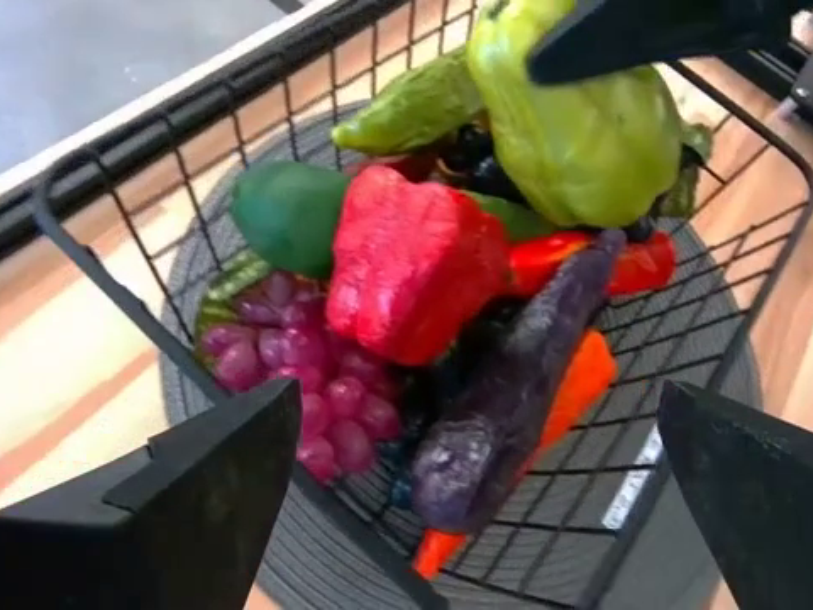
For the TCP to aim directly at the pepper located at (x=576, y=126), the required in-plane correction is 1.8 inches right and 1.9 inches up.
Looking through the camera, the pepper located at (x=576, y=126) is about 9.0 inches away.
